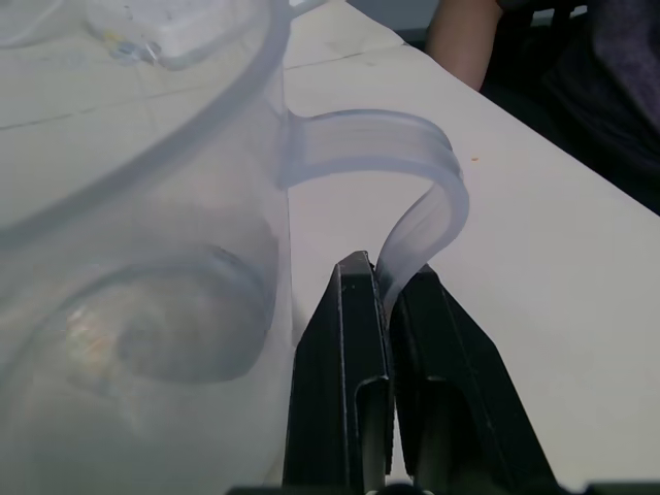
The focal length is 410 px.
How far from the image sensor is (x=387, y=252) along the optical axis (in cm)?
7.9

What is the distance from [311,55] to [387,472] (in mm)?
296

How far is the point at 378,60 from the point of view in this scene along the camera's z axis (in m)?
0.32

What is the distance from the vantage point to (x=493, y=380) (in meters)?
0.06

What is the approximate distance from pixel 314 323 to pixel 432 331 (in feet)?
0.06

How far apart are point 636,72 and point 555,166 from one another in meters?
0.29

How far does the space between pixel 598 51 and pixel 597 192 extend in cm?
32.5

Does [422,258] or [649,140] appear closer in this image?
[422,258]

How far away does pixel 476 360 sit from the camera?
64 millimetres

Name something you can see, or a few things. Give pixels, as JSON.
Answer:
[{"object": "small clear cup", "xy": [135, 259]}]

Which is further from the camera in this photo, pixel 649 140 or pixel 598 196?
pixel 649 140

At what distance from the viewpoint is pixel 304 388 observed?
6.1 cm

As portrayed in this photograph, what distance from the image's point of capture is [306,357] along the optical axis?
0.06m

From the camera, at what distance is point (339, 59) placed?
30.6 centimetres

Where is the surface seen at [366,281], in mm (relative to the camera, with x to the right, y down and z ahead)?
(8, 6, 75)

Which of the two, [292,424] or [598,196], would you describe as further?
[598,196]

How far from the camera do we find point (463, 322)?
69 millimetres

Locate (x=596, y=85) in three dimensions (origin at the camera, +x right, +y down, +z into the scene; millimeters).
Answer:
(307, -183, 453)
